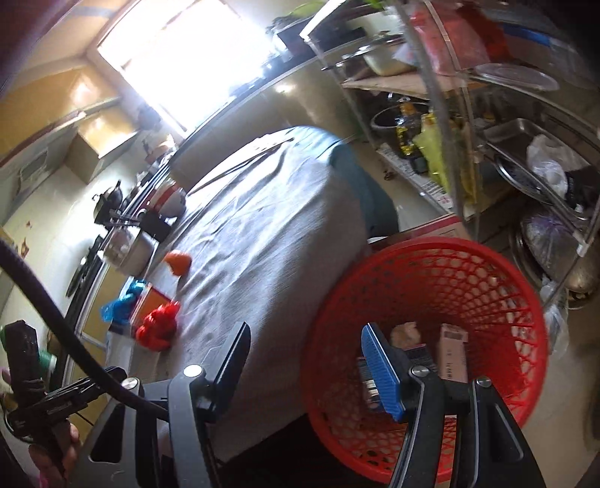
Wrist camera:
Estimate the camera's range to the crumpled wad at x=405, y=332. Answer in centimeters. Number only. 28.4
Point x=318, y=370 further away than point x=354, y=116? No.
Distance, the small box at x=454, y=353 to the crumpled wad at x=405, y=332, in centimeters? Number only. 7.7
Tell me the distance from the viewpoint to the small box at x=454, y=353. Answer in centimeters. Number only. 22.9
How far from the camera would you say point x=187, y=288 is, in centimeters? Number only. 35.8
